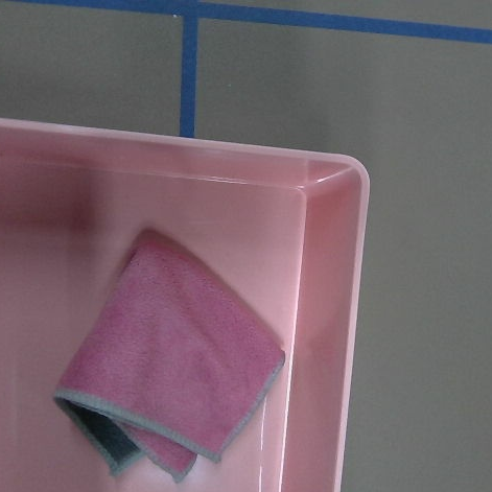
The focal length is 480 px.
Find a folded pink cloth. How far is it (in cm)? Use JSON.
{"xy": [171, 361], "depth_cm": 31.7}
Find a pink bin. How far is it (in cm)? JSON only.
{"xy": [330, 313], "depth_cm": 28.3}
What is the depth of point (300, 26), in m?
0.34
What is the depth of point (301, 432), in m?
0.33
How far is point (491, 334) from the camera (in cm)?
37.4
